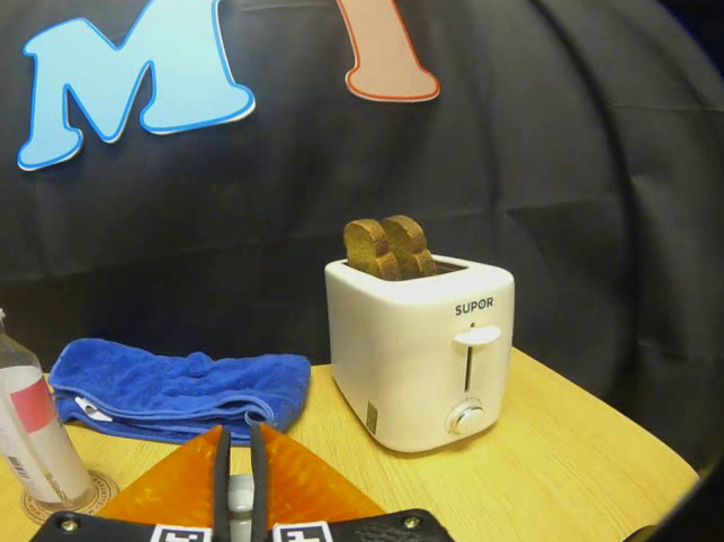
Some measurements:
Input: Give me the range from the camera to the surface at 443,363. No need to be exact. Write numbers in words.
Output: twenty-five centimetres
Input: What distance is the surface at 477,199 from the camera at? No need to be exact. Write numbers in words.
Output: fifty-two centimetres
Input: So how far away from us is the surface at 521,255 in this picture? No need to be exact. Write numbers in words.
Output: fifty-two centimetres
Input: How far does the surface at 277,174 sit from the surface at 46,269? No need to be exact. Write numbers in words.
Output: thirty-six centimetres
Input: Compute the norm of the vector from the surface at 259,286 to the surface at 300,323. No need to be exact. Write numbers in words.
Output: eight centimetres
Input: what depth is the surface at 259,286 at
No need to be exact. Write numbers in words.
Output: forty-five centimetres
Input: How far into the scene is the surface at 46,269, counting from the camera? No need to be exact. Write numbers in words.
Output: thirty-five centimetres
Input: I want to know how far the surface at 300,323 is from the camera. No need to be exact. Write numbers in words.
Output: forty-seven centimetres
